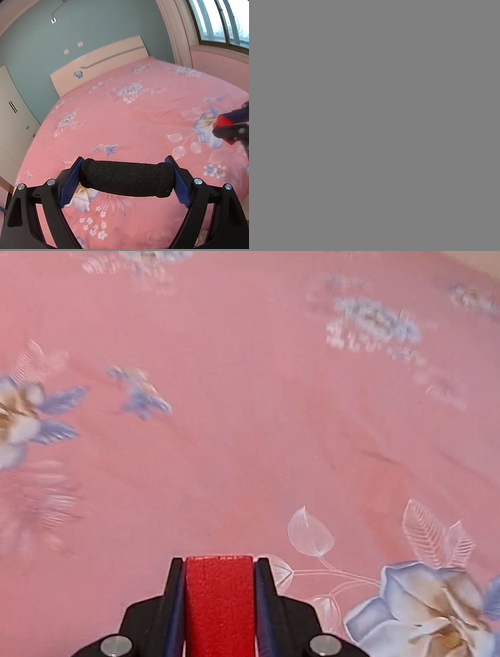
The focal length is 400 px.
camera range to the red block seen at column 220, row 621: 10.6 centimeters.
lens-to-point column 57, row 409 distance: 47.8 centimeters.
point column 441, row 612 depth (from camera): 36.2 centimeters.
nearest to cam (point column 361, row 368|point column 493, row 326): Point column 361, row 368.
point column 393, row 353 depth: 73.4 centimeters.
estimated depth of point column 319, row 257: 112.6 centimeters.
